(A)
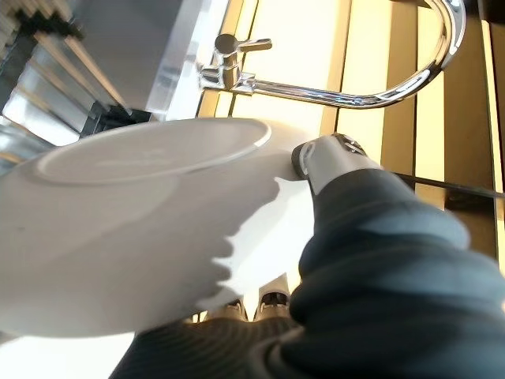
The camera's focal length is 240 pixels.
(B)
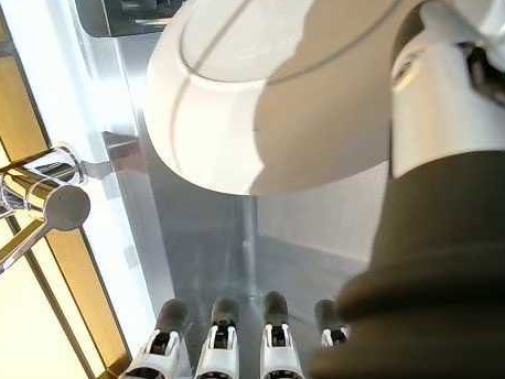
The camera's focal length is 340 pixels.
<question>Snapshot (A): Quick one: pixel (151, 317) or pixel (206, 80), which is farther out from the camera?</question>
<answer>pixel (206, 80)</answer>
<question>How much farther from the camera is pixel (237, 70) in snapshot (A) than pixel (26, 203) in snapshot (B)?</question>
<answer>4.6 in</answer>
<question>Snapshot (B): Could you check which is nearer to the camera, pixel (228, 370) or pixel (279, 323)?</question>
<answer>pixel (228, 370)</answer>
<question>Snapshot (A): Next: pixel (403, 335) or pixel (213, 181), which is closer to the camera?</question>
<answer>pixel (403, 335)</answer>
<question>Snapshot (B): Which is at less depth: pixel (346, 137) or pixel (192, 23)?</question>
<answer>pixel (346, 137)</answer>
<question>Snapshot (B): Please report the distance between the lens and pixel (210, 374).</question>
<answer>3.6 in</answer>
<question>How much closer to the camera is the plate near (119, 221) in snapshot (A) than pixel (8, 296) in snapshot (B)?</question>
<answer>12.3 in</answer>
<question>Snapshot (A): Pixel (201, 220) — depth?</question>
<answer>3.4 in</answer>
